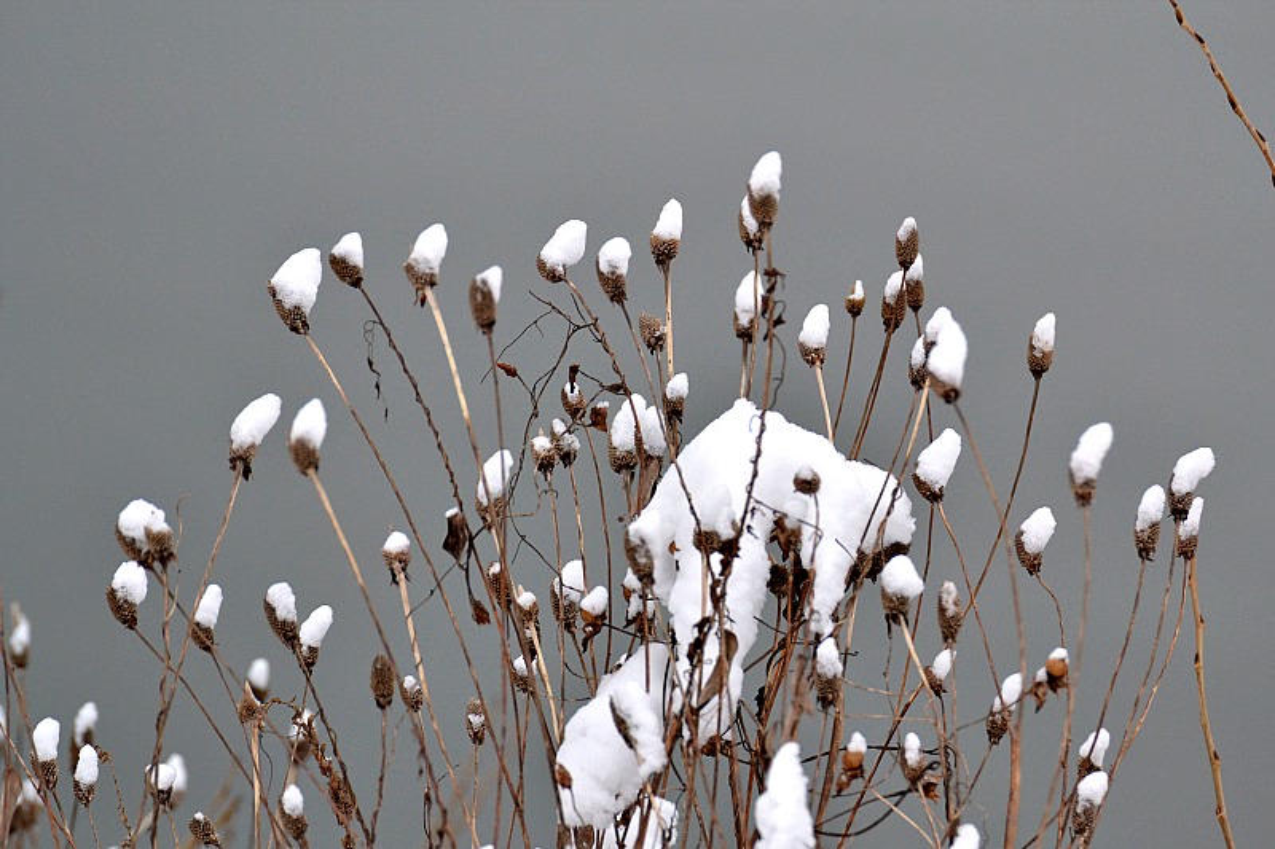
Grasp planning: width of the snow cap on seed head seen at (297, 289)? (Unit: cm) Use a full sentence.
A gripper closing on the snow cap on seed head seen at (297, 289) needs an opening of about 2 cm.
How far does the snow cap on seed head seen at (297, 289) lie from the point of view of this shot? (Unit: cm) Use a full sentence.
Along the camera's viewing axis, the snow cap on seed head seen at (297, 289) is 75 cm out.
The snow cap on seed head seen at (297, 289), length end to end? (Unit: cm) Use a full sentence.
Lengthwise, the snow cap on seed head seen at (297, 289) comes in at around 3 cm.
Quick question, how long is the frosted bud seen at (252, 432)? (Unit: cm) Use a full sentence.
A ruler laid along the frosted bud seen at (252, 432) would read about 3 cm.
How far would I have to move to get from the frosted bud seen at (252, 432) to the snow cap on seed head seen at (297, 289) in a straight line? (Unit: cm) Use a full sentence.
A string stretched from the frosted bud seen at (252, 432) to the snow cap on seed head seen at (297, 289) would measure 6 cm.
